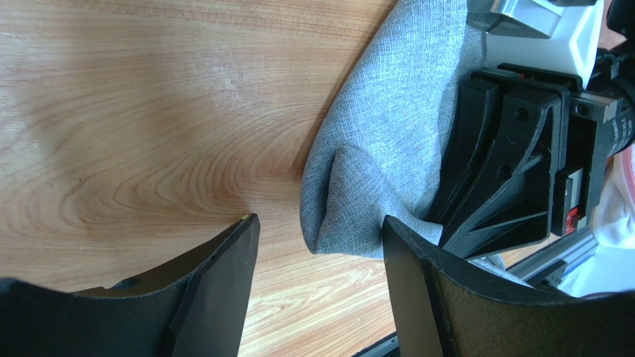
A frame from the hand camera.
The Euclidean distance from the gripper fingertips to the napkin at (372,171) is 4 centimeters.
